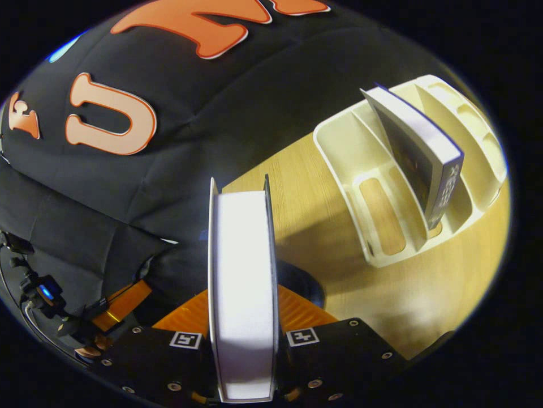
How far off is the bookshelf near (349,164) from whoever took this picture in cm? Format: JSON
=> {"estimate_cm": 35.9}
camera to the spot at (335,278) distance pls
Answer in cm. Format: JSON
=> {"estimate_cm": 34.1}
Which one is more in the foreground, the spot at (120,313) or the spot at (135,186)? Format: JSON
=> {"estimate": "spot at (120,313)"}
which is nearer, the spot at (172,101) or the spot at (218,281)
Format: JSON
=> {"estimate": "spot at (218,281)"}
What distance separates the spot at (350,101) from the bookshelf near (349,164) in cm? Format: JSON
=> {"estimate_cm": 25.4}
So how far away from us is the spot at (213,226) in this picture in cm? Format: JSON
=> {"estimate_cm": 10.9}
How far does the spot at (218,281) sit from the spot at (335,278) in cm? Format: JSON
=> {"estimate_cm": 32.8}
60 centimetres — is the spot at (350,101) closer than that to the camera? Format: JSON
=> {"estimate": true}
